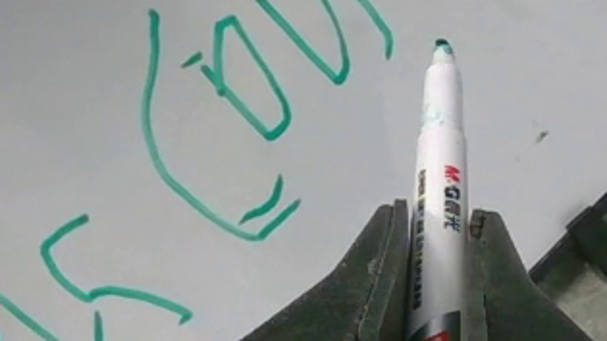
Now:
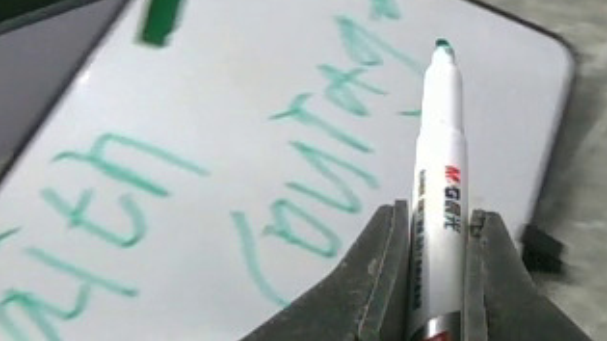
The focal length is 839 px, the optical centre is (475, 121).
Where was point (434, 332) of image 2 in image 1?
moved
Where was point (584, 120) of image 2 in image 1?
out of view
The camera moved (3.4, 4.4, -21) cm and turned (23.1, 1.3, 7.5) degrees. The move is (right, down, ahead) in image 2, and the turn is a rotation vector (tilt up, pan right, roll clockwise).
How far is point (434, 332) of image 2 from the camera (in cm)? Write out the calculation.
In image 1: it moved, so can't triangulate
Estimated depth ~ 11.4 cm
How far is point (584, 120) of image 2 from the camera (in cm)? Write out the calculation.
In image 1: out of view, so can't triangulate
Estimated depth ~ 62.0 cm
